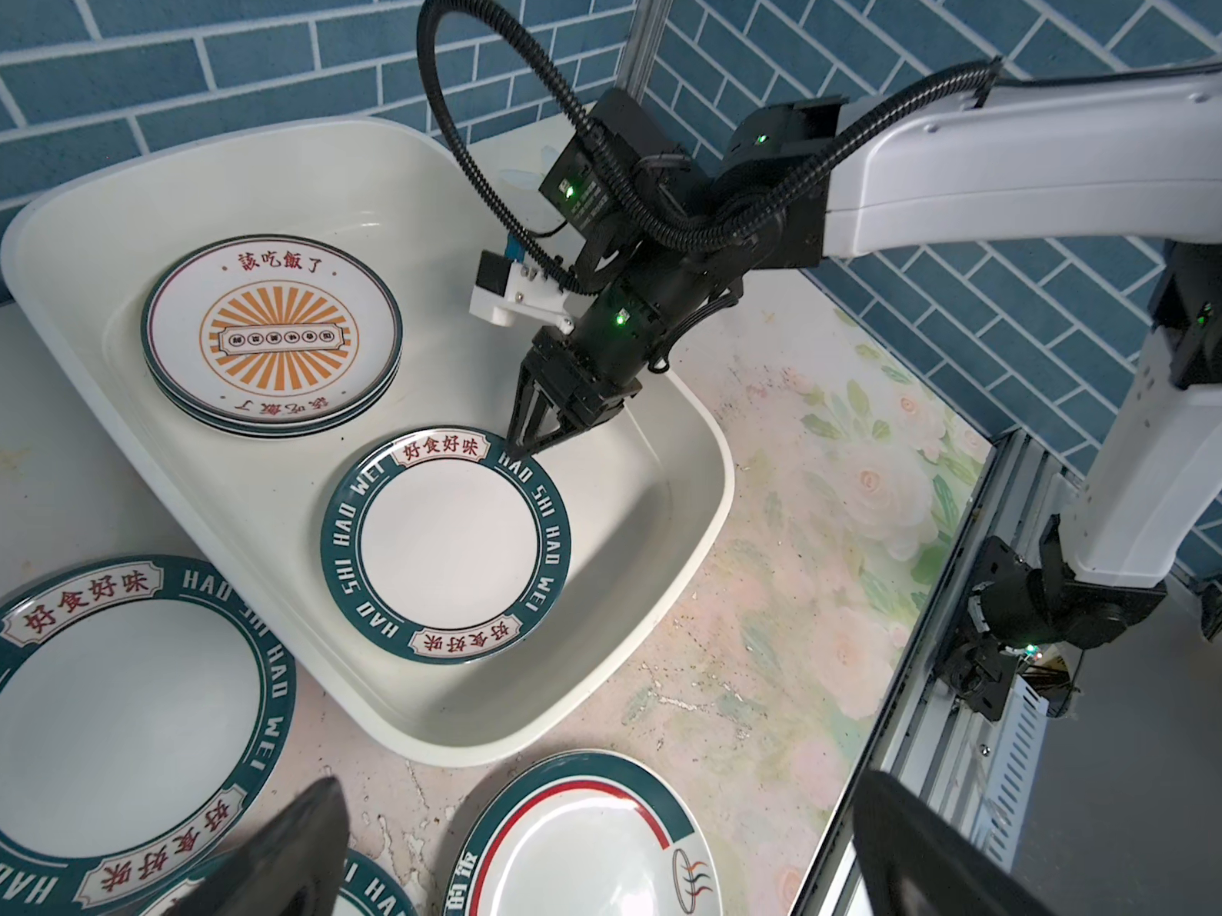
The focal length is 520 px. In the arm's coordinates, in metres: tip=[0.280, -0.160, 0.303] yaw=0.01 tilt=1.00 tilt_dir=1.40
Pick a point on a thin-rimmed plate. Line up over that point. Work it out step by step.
Thin-rimmed plate: pixel (584, 841)
Spot straight below the gripper: (467, 805)
Gap right in the picture ~ 0.081 m
Gap up in the picture ~ -0.021 m
Picture right, in the arm's axes = (cos(yaw), sin(yaw)) = (cos(0.01), sin(0.01)) = (1.000, 0.010)
Picture up, in the arm's axes = (-sin(yaw), cos(yaw)) = (-0.010, 1.000)
Move = gap right * picture right + gap up * picture up = 0.081 * (1.000, 0.010) + (-0.021) * (-0.010, 1.000) = (0.081, -0.020) m
Target = tip + move = (0.280, -0.160) + (0.081, -0.020) = (0.361, -0.180) m
Distance to move = sqrt(0.081**2 + (-0.020)**2) = 0.083 m
Lined up to begin with (within 0.02 m)? 0.083 >= 0.02, so no
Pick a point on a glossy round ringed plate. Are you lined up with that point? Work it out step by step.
Glossy round ringed plate: pixel (445, 529)
Spot straight below the gripper: (467, 805)
Gap right in the picture ~ -0.038 m
Gap up in the picture ~ 0.174 m
Picture right, in the arm's axes = (cos(yaw), sin(yaw)) = (cos(0.01), sin(0.01)) = (1.000, 0.010)
Picture up, in the arm's axes = (-sin(yaw), cos(yaw)) = (-0.010, 1.000)
Move = gap right * picture right + gap up * picture up = -0.038 * (1.000, 0.010) + 0.174 * (-0.010, 1.000) = (-0.040, 0.174) m
Target = tip + move = (0.280, -0.160) + (-0.040, 0.174) = (0.240, 0.014) m
Distance to move = sqrt((-0.040)**2 + 0.174**2) = 0.179 m
Lined up (within 0.02 m)? 0.179 >= 0.02, so no
